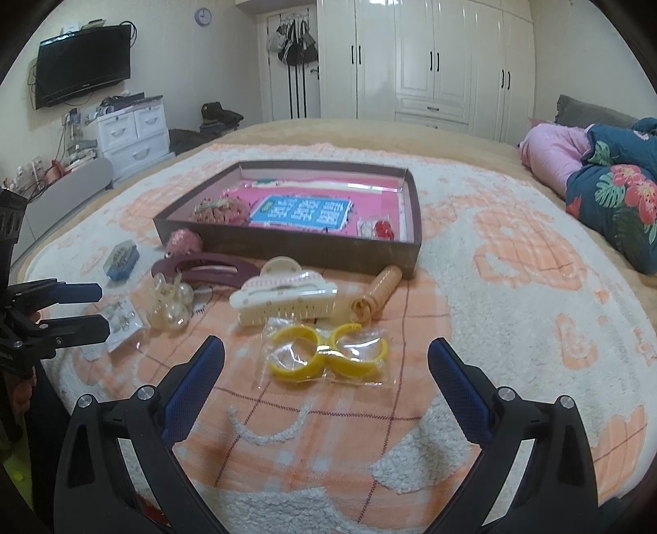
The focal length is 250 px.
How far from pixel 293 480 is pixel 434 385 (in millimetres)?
97

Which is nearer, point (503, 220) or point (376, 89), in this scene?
point (503, 220)

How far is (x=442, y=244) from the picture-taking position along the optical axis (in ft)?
0.832

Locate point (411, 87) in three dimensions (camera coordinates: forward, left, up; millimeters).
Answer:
(1951, -860, 1849)

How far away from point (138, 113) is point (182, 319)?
168.0cm

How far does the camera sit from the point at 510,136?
1.884 m

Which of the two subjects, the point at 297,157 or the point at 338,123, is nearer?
the point at 297,157

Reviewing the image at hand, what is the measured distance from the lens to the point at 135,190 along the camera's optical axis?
0.456 metres

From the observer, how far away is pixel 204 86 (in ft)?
5.902

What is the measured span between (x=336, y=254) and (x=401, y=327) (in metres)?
0.085

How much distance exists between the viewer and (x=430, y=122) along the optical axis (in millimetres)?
2123

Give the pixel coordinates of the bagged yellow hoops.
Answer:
(329, 357)

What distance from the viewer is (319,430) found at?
0.113 metres

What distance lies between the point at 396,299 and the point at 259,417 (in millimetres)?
134

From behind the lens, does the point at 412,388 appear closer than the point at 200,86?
Yes

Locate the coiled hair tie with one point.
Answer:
[374,300]

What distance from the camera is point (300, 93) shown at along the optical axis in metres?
2.681

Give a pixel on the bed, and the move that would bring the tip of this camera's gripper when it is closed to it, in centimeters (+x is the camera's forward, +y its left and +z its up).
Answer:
(513, 263), offset (9.5, -20.8, 4.4)

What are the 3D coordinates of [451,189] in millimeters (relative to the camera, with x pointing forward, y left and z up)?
(377, -213, 136)

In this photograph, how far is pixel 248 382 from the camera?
0.450ft
